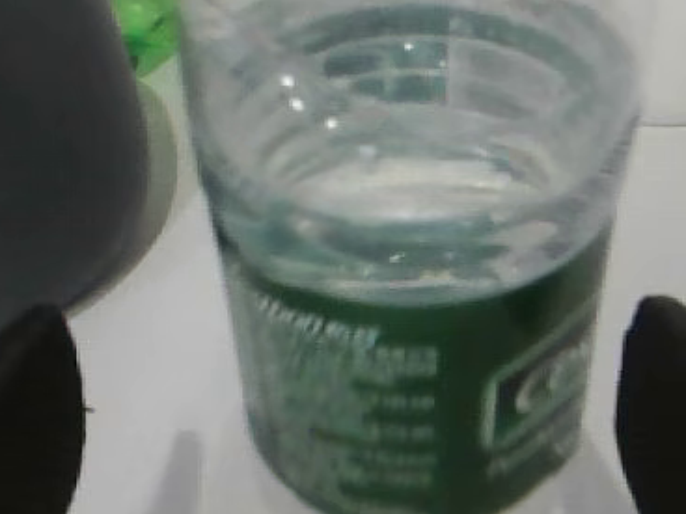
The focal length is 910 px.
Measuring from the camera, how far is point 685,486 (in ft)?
0.338

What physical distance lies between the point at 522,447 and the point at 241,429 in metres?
0.070

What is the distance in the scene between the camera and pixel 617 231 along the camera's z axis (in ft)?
0.710

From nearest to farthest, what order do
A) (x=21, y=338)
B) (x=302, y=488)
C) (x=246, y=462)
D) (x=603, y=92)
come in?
(x=21, y=338), (x=302, y=488), (x=246, y=462), (x=603, y=92)

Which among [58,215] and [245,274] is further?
[58,215]

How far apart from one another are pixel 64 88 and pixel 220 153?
9.0cm

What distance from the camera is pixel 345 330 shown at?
0.109 meters

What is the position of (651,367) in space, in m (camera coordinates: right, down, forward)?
(0.037, 0.013, 0.110)

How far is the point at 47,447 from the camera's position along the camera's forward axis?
4.41 inches

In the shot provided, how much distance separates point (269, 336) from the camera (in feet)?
0.389

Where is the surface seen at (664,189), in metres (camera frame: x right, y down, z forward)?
(0.080, -0.017, 0.225)

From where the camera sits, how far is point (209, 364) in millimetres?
195

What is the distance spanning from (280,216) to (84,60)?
101 mm

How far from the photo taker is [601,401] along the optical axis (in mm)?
183

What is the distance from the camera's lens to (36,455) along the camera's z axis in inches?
4.28

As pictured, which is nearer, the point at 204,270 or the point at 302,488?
the point at 302,488

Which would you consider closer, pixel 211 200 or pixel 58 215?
pixel 211 200

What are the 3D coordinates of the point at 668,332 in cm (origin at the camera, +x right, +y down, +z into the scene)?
(3.8, 0.9, 10.7)

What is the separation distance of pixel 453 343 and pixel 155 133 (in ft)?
0.542

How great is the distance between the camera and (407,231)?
0.324ft

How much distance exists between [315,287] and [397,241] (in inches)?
0.49

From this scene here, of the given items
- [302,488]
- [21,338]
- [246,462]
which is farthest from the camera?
[246,462]
